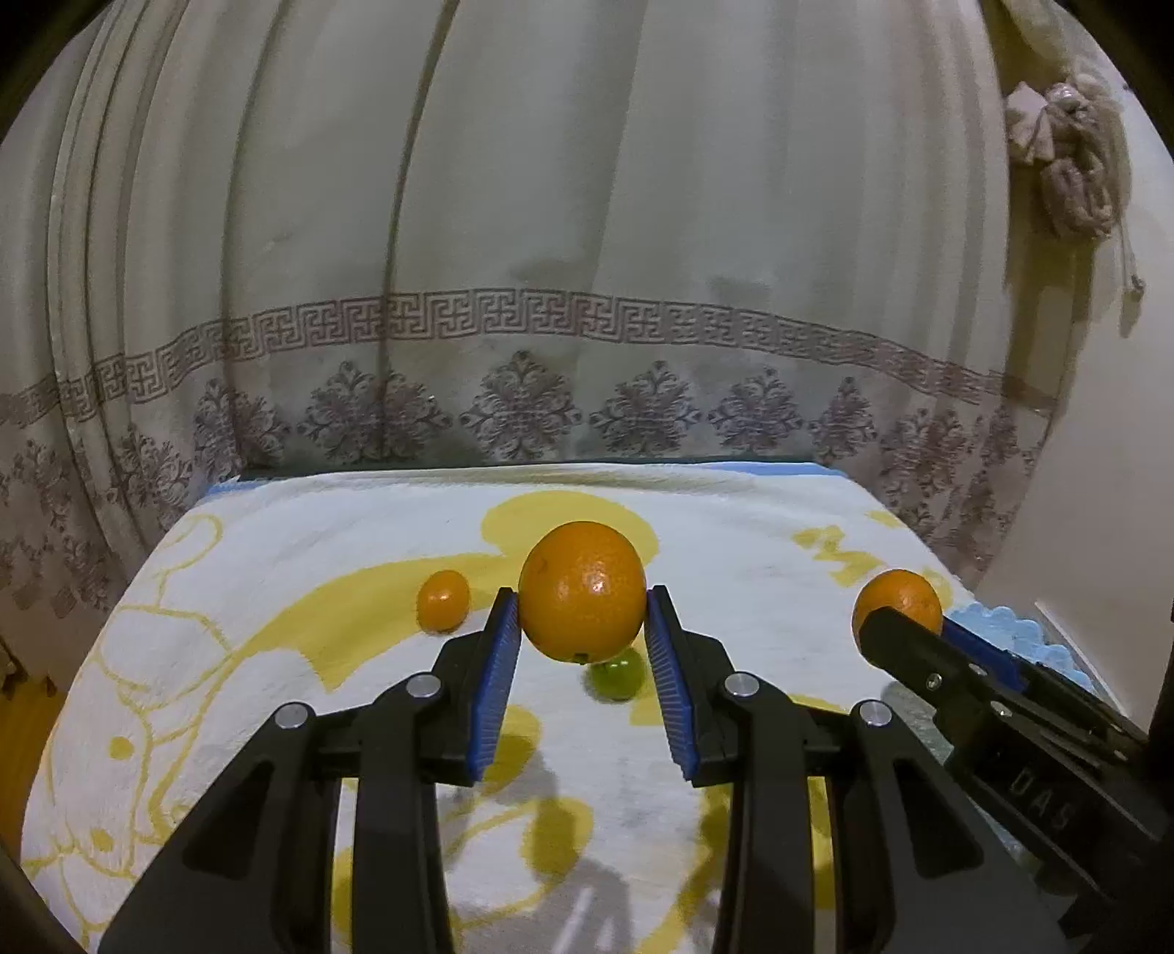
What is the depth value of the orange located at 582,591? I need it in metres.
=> 0.108 m
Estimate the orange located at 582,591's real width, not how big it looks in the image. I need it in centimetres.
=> 3.3 cm
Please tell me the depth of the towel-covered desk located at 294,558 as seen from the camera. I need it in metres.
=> 0.315 m
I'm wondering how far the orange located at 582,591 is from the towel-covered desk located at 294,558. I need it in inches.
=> 12.5 in
